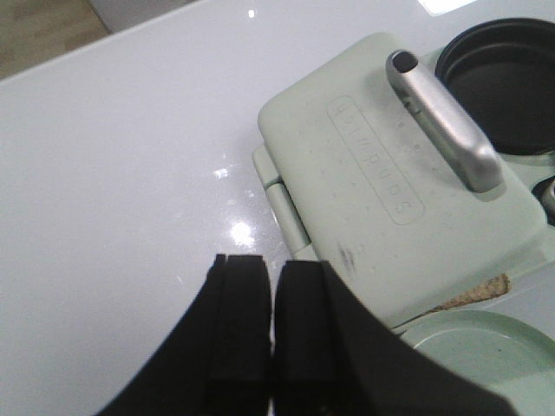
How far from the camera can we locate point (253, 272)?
0.356ft

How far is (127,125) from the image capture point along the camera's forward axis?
59.9cm

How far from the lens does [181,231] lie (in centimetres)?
50.2

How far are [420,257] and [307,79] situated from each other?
22.0 cm

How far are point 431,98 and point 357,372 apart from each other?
30.3 cm

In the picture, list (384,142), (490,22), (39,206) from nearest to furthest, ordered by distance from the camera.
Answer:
(384,142)
(490,22)
(39,206)

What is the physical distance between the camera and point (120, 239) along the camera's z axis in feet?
1.674

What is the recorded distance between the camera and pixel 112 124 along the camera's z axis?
60.4 cm

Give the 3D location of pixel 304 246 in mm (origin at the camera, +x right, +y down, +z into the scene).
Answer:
(24, 50, 382)

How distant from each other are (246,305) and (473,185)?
10.90 inches

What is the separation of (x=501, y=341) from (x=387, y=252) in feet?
0.498

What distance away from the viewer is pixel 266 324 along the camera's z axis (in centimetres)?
8.9

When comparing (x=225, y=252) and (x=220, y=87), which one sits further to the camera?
(x=220, y=87)

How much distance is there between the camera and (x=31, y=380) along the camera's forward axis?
17.54 inches

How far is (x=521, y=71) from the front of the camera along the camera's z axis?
0.466m

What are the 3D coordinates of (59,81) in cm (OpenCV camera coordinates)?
(-33.6, -16.6, 66.3)

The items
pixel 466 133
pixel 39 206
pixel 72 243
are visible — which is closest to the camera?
pixel 466 133

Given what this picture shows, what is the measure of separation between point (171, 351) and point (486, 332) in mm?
392

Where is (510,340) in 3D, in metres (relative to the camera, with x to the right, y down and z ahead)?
(0.208, 0.134, 0.386)

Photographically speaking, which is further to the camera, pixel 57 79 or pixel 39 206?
pixel 57 79

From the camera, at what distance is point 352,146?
38.9 centimetres

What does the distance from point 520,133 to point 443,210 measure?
0.162 metres

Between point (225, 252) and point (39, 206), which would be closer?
point (225, 252)
